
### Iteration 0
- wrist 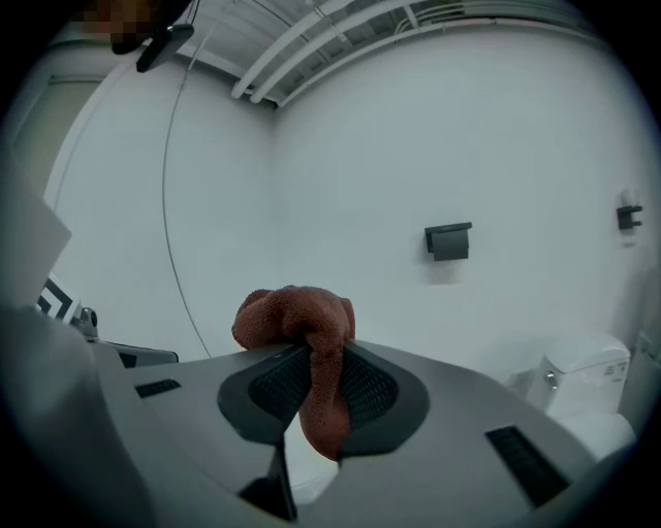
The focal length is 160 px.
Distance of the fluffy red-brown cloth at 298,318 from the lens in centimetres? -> 9.0 centimetres
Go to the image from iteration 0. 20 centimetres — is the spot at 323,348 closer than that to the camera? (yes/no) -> yes

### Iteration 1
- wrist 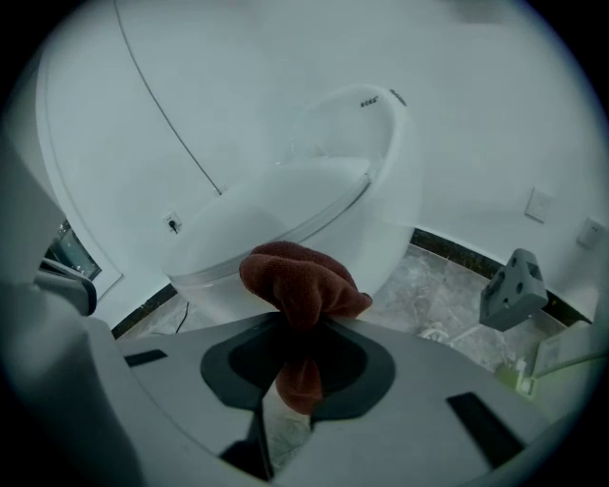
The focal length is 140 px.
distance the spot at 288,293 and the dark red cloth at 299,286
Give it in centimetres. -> 0.8 centimetres
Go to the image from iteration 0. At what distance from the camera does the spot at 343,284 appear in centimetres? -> 86.2 centimetres
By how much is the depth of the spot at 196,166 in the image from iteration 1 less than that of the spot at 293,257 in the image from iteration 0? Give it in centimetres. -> 44.0 centimetres
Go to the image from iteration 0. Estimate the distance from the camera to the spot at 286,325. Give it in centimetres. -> 9.2 centimetres
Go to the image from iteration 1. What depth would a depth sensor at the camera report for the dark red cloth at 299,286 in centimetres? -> 8.7 centimetres
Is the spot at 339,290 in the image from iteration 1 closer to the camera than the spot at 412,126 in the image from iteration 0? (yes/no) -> yes
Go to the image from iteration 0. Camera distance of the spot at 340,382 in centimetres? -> 9.4 centimetres
